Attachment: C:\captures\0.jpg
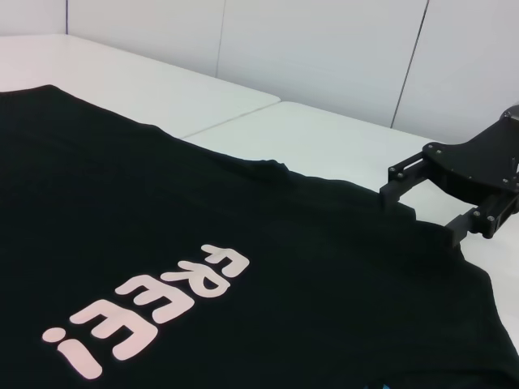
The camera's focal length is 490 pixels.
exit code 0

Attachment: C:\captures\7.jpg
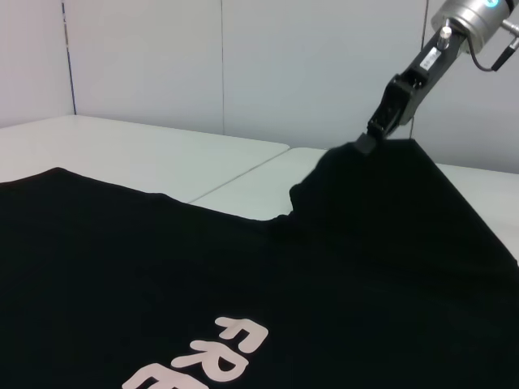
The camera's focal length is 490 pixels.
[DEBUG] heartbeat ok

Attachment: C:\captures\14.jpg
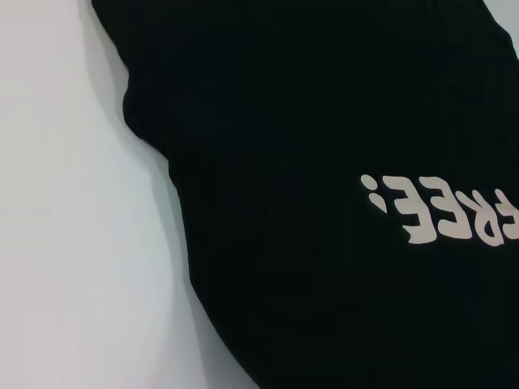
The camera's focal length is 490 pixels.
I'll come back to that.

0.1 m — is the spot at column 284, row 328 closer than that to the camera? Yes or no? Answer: No.
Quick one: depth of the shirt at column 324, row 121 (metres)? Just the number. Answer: 0.355
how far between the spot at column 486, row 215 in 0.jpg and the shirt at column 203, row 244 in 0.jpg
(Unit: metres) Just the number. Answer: 0.228
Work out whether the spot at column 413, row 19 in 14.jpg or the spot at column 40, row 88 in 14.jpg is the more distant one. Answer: spot at column 413, row 19 in 14.jpg
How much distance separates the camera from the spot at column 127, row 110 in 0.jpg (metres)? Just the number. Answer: 0.722
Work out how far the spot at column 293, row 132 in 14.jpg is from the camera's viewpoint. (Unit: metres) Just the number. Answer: 0.328
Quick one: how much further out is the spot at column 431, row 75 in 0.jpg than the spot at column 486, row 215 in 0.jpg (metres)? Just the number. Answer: 0.452
